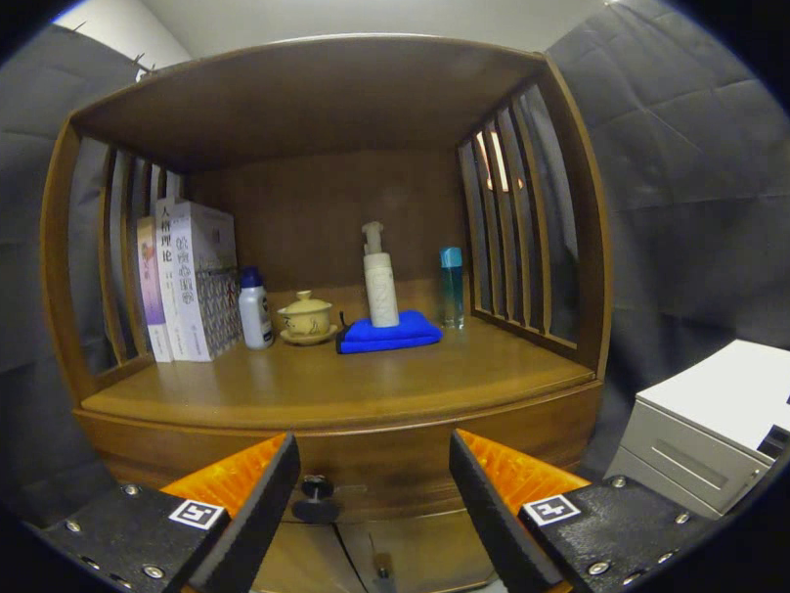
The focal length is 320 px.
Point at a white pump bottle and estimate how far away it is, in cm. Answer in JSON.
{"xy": [379, 277], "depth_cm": 49.2}
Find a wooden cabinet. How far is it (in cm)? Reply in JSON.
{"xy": [331, 397], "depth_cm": 28.4}
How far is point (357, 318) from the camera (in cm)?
58.5
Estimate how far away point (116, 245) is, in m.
0.323
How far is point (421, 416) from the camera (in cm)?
23.8
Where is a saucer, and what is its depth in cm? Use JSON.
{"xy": [306, 340], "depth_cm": 46.5}
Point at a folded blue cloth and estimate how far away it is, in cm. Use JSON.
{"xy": [388, 335], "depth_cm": 42.8}
